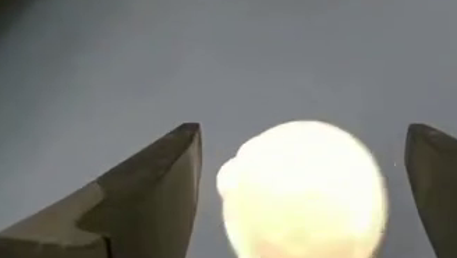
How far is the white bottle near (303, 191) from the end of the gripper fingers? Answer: 15 mm.
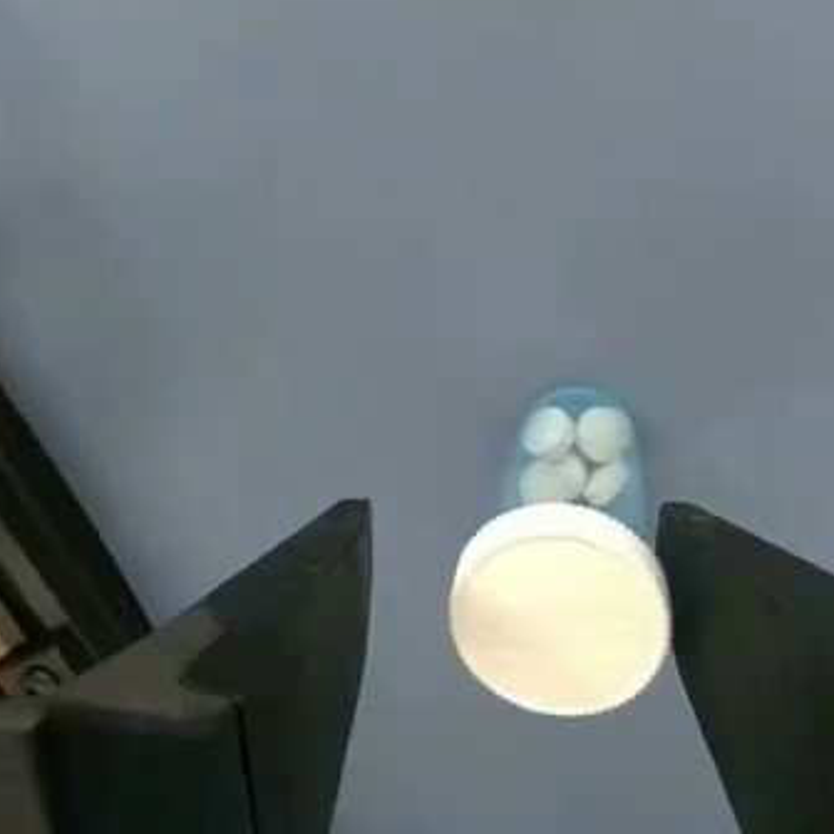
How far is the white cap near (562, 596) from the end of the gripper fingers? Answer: 17 mm.
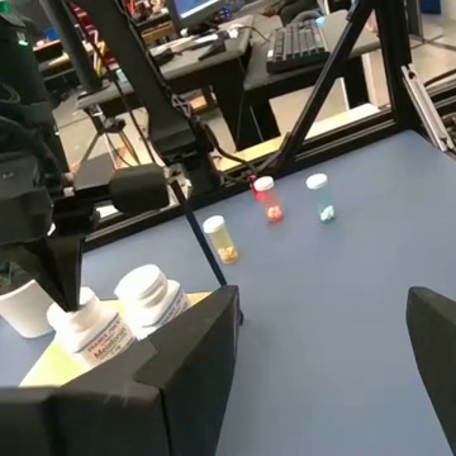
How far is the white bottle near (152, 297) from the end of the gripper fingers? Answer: 248 mm.
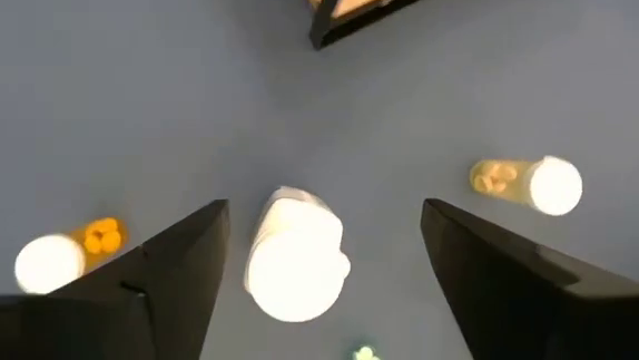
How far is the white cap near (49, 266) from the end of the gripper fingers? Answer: 133 mm.
